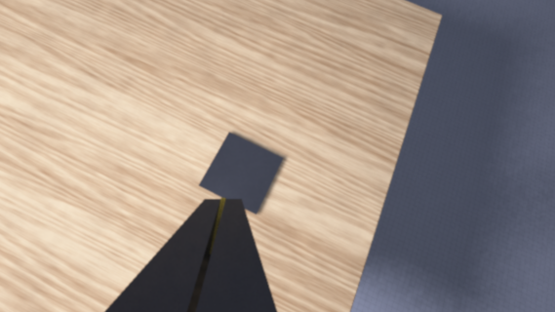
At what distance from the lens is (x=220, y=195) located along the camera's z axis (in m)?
0.389

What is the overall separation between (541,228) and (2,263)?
2044mm

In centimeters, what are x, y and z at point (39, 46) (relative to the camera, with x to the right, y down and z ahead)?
(-44.6, -20.5, 42.5)

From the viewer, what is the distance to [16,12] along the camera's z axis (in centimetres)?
43.7

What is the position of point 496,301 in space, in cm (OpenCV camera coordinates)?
(102.9, 68.8, 121.8)

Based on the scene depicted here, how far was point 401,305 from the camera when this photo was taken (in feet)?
3.807

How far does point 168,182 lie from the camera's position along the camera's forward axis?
0.389 meters

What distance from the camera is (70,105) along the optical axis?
0.403 meters

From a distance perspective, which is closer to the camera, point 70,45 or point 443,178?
point 70,45

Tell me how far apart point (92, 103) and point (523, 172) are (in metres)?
1.968

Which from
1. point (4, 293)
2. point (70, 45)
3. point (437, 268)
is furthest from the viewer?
point (437, 268)

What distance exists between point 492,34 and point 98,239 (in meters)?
2.327

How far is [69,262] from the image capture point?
0.343 metres

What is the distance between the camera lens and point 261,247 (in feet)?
1.252

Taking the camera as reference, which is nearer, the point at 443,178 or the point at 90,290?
the point at 90,290

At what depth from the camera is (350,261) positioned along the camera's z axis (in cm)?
39.2

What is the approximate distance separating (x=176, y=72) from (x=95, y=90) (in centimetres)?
14.5
